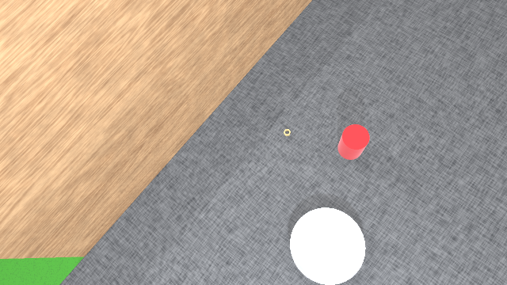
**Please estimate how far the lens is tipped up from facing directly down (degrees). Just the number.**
19

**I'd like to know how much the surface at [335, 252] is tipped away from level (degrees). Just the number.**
0

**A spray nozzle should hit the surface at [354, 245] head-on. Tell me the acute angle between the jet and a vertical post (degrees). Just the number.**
39

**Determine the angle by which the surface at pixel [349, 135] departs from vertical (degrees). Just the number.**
90

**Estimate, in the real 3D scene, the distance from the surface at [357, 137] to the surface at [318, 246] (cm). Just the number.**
21

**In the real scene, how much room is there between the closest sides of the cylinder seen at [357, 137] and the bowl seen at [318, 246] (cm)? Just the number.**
11

